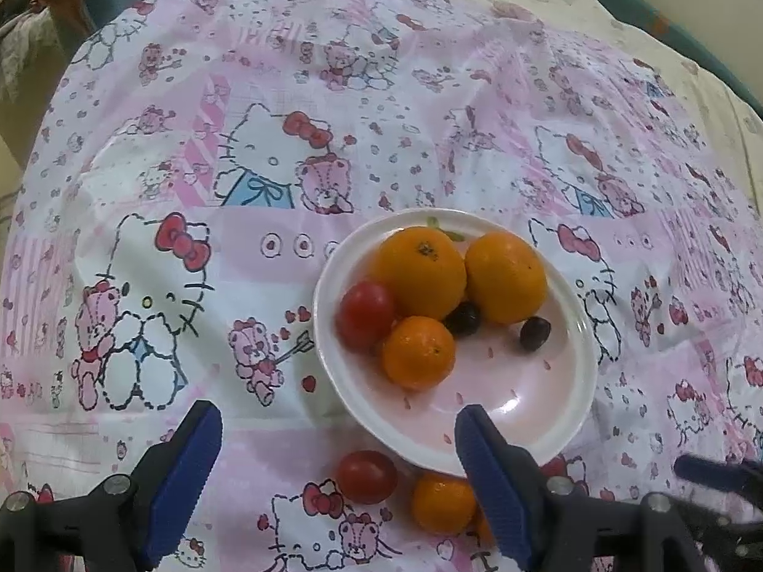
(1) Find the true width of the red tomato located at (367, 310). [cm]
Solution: My estimate is 3.2 centimetres.
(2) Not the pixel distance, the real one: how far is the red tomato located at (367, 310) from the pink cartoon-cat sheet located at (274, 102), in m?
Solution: 0.243 metres
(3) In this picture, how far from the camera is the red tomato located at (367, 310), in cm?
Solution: The red tomato located at (367, 310) sits about 21.3 centimetres away.
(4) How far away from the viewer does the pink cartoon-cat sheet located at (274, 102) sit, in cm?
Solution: I'd estimate 32.5 centimetres.
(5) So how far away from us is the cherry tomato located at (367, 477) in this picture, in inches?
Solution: Roughly 7.2 inches.
